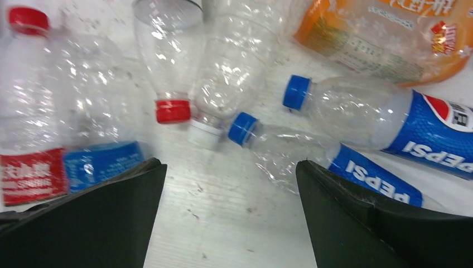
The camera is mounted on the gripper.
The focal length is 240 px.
- What's the span of the red cap at pixel (173, 109) along its longest direction?
a. 6cm
b. 3cm
- b.
- will need to grip the red cap at pixel (173, 109), how wide is it
- 2cm
- The red cap at pixel (173, 109) is how far from the camera?
a. 22cm
b. 38cm
- a.
- the depth at the blue-labelled bottle at pixel (376, 115)?
a. 20cm
b. 92cm
c. 42cm
- a.
